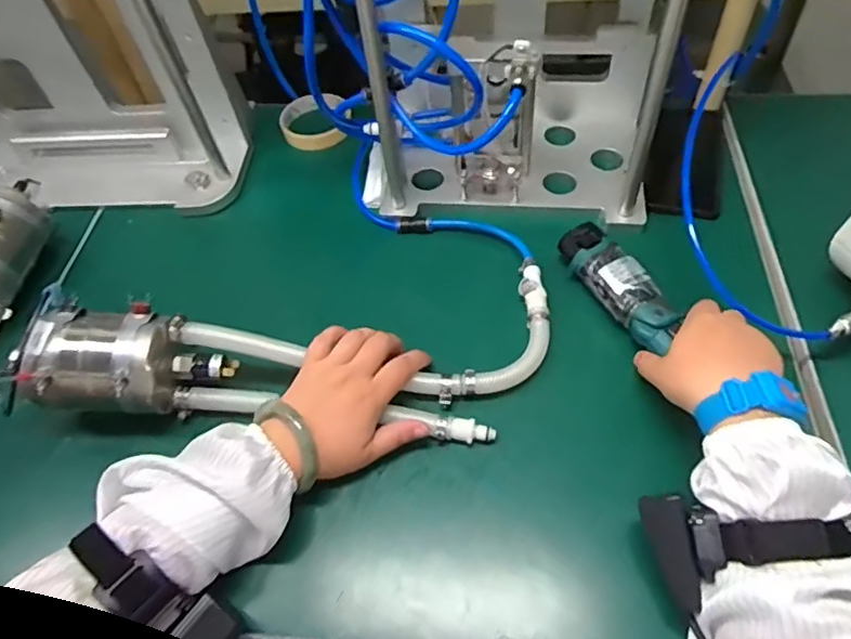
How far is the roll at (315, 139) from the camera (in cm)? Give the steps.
Endpoints: (283, 135), (346, 135)
Actual size ≈ 7.6 cm
Size in the image = 346 − 283 = 63 px
Focal length ≈ 610 px
Distance from the camera = focal length × actual size / size in the image = 610 × 7.6 / 63 = 73.6 cm
